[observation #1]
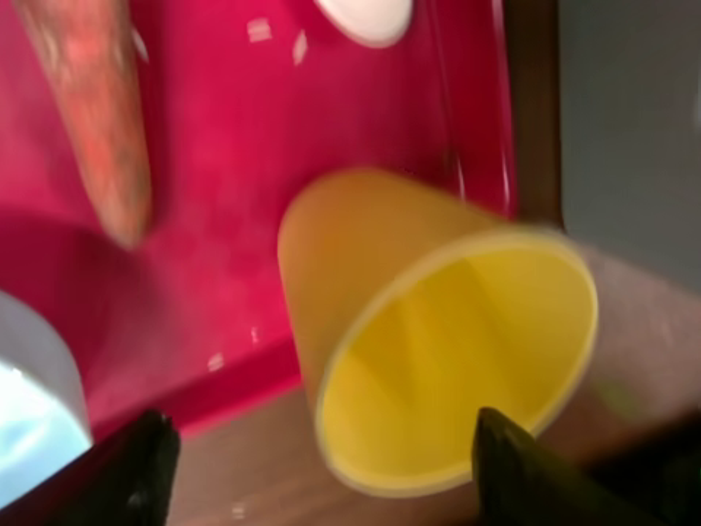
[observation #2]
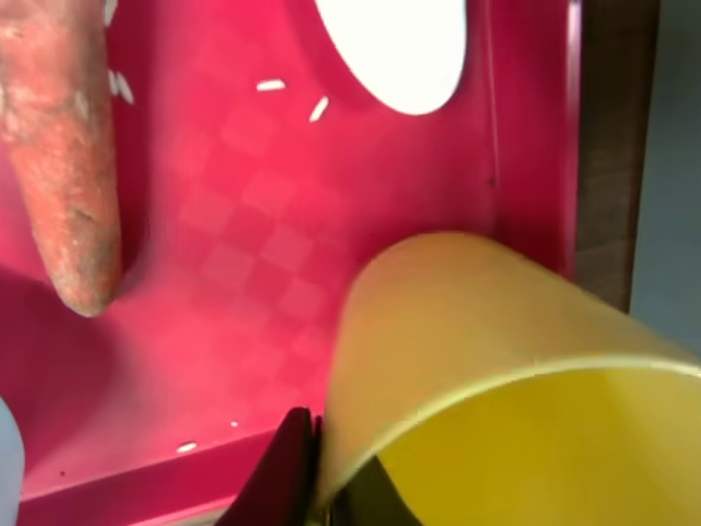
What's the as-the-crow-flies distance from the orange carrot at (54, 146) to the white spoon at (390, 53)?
75 millimetres.
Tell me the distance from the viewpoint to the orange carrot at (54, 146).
93 millimetres.
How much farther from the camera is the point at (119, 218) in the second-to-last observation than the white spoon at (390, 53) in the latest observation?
26 millimetres.
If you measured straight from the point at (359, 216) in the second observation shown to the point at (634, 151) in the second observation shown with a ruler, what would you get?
88 millimetres.
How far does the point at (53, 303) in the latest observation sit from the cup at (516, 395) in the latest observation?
130 millimetres.
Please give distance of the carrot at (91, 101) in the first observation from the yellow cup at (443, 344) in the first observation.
121 millimetres.
